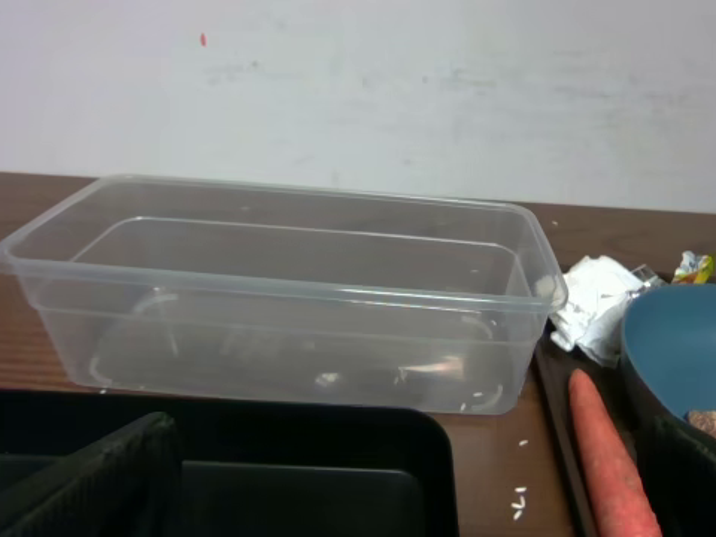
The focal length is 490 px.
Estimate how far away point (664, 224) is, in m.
0.597
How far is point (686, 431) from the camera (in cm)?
8.3
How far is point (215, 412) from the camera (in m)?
0.250
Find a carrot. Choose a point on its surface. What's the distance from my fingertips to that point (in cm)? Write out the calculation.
Where the fingertips would meet: at (408, 440), depth ≈ 9.5 cm
Carrot: at (613, 484), depth ≈ 24.6 cm
Forward = object depth - fingertip depth = 24.6 - 9.5 = 15.1 cm
Right of the fingertips ≈ 10.3 cm
Down from the fingertips ≈ 7.6 cm
Distance = √(forward² + right² + down²) = √(15.1² + 10.3² + 7.6²) = 19.8 cm
